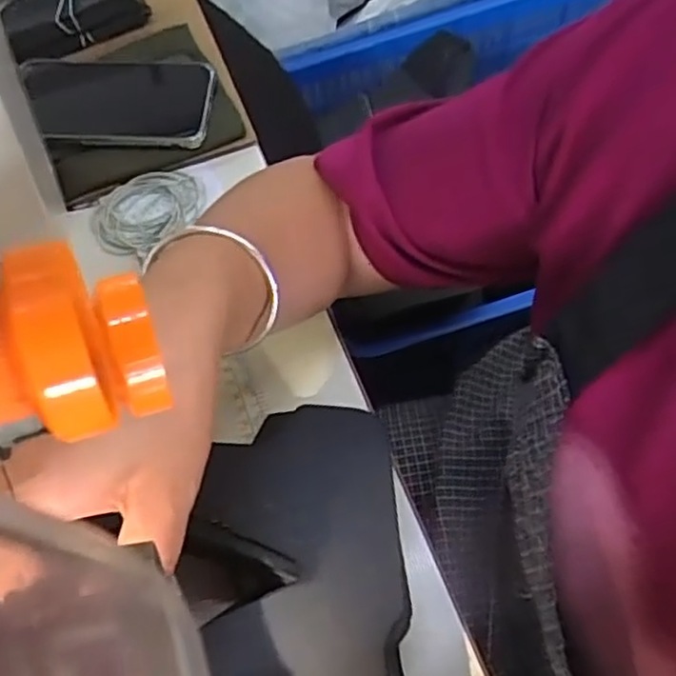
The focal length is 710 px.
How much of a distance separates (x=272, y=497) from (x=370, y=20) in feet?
2.33

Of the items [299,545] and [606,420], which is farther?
[299,545]

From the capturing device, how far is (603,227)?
0.986 feet

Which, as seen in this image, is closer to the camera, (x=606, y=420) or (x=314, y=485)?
(x=606, y=420)

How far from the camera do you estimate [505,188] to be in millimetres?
342

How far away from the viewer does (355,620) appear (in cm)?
33.0

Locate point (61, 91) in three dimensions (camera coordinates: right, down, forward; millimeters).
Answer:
(-227, -202, 583)

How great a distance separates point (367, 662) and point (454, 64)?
635 mm

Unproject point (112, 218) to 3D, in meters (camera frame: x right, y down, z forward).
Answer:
(-0.170, -0.090, 0.537)

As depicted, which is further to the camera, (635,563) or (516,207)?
(516,207)

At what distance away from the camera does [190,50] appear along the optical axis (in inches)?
22.99

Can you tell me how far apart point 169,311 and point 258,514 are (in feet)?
0.45

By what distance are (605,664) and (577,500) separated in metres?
0.07

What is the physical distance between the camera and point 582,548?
32.2 cm

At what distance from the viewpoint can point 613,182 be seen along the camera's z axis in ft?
0.96

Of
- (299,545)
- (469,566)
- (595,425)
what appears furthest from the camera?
(469,566)

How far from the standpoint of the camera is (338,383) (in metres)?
0.46

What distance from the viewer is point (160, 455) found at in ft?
0.77

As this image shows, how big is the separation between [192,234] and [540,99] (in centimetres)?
16.7

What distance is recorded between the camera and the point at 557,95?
30.6cm

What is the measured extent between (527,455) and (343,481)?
0.09 m

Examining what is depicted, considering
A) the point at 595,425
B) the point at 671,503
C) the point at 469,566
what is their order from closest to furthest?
1. the point at 671,503
2. the point at 595,425
3. the point at 469,566

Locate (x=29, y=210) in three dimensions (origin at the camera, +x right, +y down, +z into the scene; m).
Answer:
(-0.147, -0.060, 0.338)
